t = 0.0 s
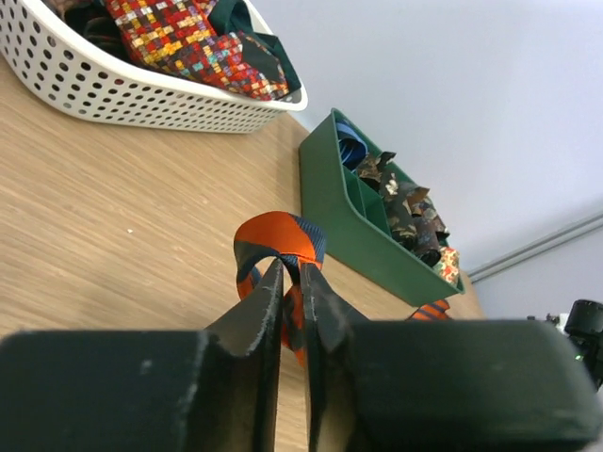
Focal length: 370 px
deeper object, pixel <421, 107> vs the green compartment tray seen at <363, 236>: pixel <421, 107>
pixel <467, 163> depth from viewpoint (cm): 76
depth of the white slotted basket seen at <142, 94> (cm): 30
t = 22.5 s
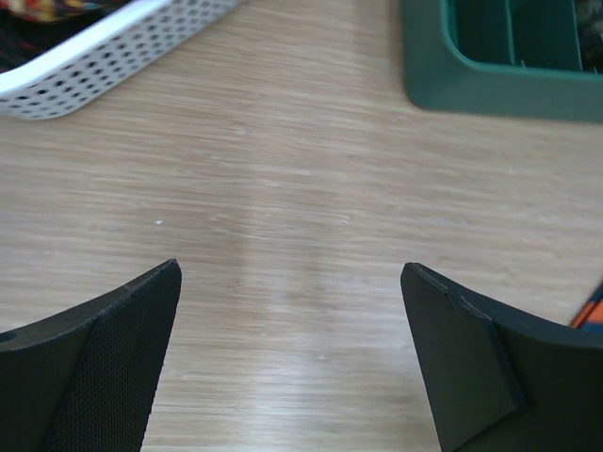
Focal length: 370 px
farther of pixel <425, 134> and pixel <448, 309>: pixel <425, 134>
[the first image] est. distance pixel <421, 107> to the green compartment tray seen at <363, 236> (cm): 34
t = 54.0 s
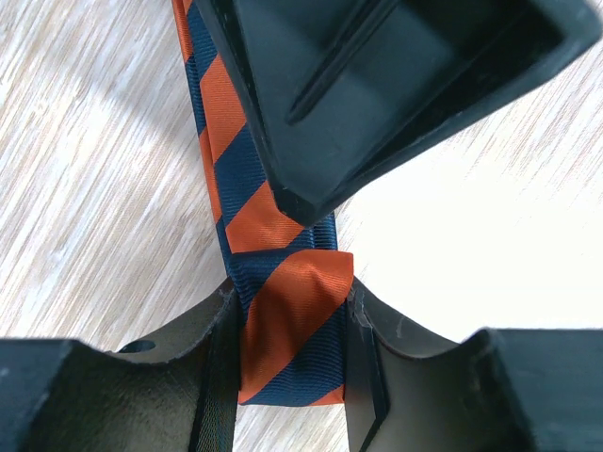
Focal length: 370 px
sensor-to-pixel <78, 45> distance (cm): 14
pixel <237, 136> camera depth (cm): 13
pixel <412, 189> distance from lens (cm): 15
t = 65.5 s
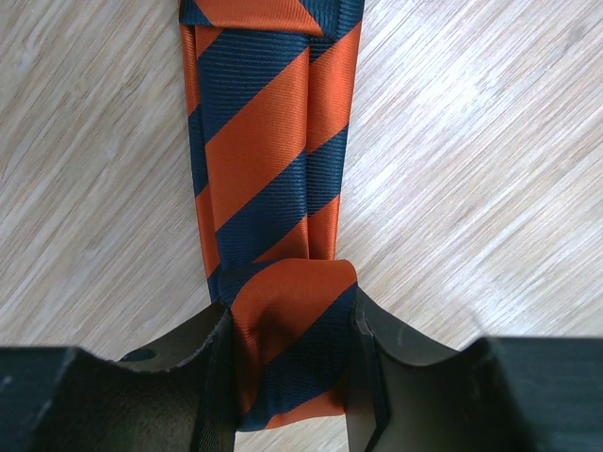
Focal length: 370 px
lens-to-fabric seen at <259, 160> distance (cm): 12
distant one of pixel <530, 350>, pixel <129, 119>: pixel <129, 119>
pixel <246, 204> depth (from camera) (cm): 13
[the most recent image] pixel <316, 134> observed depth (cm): 12
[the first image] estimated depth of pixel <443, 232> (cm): 66
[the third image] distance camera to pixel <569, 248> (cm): 15
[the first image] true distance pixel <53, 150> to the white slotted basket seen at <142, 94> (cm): 8
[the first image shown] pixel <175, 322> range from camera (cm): 29
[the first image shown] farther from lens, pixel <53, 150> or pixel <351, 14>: pixel <351, 14>
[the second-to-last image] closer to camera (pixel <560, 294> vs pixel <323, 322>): pixel <323, 322>
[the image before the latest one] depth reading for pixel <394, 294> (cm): 15
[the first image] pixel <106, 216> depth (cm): 29
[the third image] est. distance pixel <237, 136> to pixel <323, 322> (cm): 7
